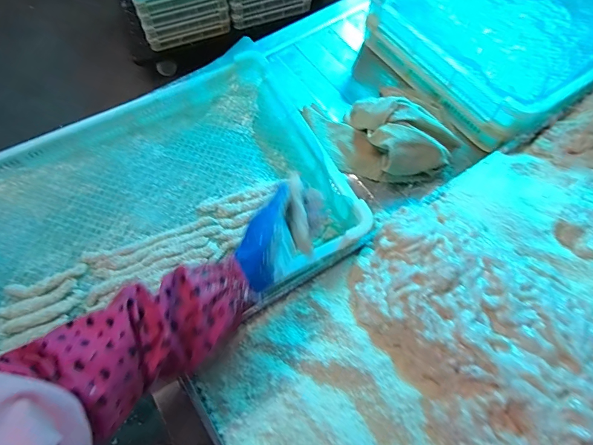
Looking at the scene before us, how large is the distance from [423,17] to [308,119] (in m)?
0.296

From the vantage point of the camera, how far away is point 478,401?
1.433ft

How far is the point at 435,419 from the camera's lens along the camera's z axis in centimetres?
44.9

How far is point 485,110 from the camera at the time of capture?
676mm

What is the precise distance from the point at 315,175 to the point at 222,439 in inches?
15.46

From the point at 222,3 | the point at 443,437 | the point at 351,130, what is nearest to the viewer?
the point at 443,437

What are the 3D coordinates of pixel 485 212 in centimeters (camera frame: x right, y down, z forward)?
(27.1, -1.4, 55.6)

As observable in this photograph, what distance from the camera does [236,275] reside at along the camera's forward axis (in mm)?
365

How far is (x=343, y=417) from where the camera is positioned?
0.456 m

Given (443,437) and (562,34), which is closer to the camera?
(443,437)

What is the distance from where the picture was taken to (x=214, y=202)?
577 millimetres

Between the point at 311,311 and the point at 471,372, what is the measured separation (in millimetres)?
200

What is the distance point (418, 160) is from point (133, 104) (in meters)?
0.496

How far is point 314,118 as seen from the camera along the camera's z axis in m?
0.718

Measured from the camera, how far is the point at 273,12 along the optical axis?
1.790 meters

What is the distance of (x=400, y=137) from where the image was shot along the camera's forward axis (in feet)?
2.017

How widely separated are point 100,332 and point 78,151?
41.3 centimetres

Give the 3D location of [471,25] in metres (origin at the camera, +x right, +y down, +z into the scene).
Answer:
(0.346, -0.393, 0.763)

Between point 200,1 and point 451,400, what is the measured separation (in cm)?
175.3

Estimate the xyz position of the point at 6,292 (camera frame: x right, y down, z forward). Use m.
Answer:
(-0.429, 0.104, 0.512)

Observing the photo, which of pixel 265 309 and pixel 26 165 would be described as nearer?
pixel 265 309

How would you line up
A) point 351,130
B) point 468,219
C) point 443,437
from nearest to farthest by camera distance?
point 443,437 → point 468,219 → point 351,130

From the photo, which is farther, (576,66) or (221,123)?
(576,66)
